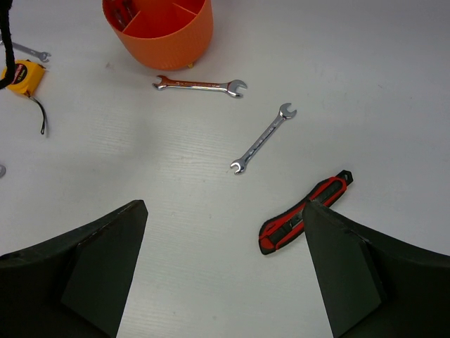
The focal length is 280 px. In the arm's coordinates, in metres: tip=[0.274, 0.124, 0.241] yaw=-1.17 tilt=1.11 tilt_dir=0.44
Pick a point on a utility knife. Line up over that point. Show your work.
Utility knife: pixel (287, 227)
Spot straight below the gripper: (239, 226)
Error right in the image ≈ 0.063 m
Error up in the image ≈ -0.003 m
Image right, in the arm's axes = (cos(yaw), sin(yaw)) = (cos(-1.17), sin(-1.17)) = (0.390, -0.921)
Image up, in the arm's axes = (-sin(yaw), cos(yaw)) = (0.921, 0.390)
Move = error right · image right + error up · image up = 0.063 · (0.390, -0.921) + (-0.003) · (0.921, 0.390) = (0.022, -0.059) m
Goal = tip + move = (0.274, 0.124) + (0.022, -0.059) = (0.296, 0.065) m
Length of the move = √(0.022² + (-0.059)²) = 0.063 m
Lined up to begin with (within 0.02 m)? 0.063 ≥ 0.02, so no
